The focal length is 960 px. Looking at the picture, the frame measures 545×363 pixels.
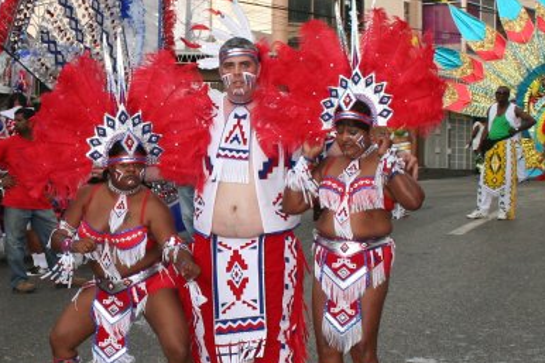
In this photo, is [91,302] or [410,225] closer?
[91,302]

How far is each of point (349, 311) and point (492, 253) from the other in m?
6.45

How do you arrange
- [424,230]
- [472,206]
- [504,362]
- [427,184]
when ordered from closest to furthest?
[504,362], [424,230], [472,206], [427,184]

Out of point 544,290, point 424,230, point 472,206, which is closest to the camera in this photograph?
point 544,290

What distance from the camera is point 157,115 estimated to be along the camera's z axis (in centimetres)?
459

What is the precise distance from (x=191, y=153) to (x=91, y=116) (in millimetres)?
516

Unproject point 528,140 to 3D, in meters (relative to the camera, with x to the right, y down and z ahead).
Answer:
(5.69, -0.91, 21.59)

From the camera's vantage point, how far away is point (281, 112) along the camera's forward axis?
4372 mm

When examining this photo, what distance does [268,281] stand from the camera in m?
4.41

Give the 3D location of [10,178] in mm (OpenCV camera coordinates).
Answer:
(-2661, -28, 9668)

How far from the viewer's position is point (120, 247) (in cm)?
445

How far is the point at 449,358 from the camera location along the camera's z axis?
6.04 meters

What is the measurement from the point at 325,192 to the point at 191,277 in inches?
28.0

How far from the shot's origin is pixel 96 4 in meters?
7.34

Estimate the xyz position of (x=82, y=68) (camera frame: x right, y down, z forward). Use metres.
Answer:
(-0.93, -0.55, 4.67)

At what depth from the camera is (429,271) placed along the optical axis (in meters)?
9.28

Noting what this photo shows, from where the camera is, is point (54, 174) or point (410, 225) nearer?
point (54, 174)

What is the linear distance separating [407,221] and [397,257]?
404cm

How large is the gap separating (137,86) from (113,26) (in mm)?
2538

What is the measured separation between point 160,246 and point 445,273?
5.20 metres

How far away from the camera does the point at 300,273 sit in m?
4.56

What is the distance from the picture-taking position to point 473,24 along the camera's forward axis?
2164 centimetres

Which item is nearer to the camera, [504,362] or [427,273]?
[504,362]
